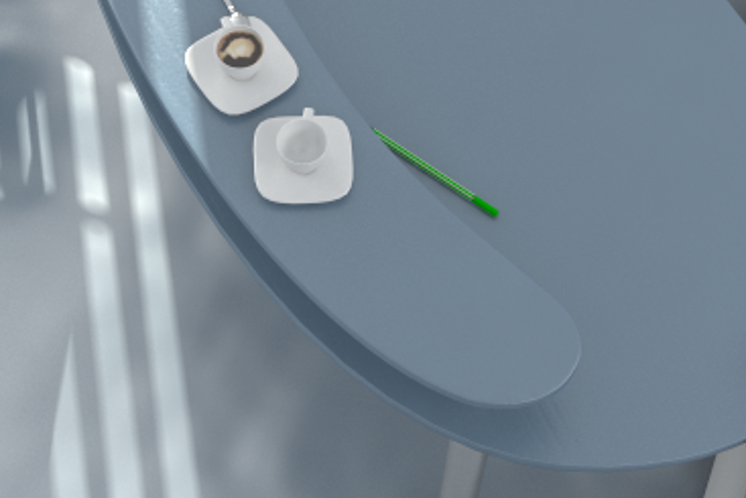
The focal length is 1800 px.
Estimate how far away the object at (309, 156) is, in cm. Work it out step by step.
Edges: (253, 155), (352, 155)
Physical span: about 12.0 cm
Span in the image = 352 - 253 = 99 px
Distance from the camera = focal length * physical span / span in the image = 1800 * 12.0 / 99 = 218.2 cm
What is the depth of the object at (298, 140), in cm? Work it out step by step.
Edges: (282, 159), (323, 126)
Physical span: about 6.4 cm
Span in the image = sqrt((323 - 282)^2 + (159 - 126)^2) = 53 px
Distance from the camera = focal length * physical span / span in the image = 1800 * 6.4 / 53 = 217.4 cm
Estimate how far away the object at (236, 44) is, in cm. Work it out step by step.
Edges: (240, 15), (240, 80)
Physical span: about 7.9 cm
Span in the image = 80 - 15 = 65 px
Distance from the camera = focal length * physical span / span in the image = 1800 * 7.9 / 65 = 218.8 cm
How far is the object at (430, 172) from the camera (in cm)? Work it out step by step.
Edges: (375, 133), (498, 214)
Physical span: about 19.3 cm
Span in the image = sqrt((498 - 375)^2 + (214 - 133)^2) = 147 px
Distance from the camera = focal length * physical span / span in the image = 1800 * 19.3 / 147 = 236.3 cm
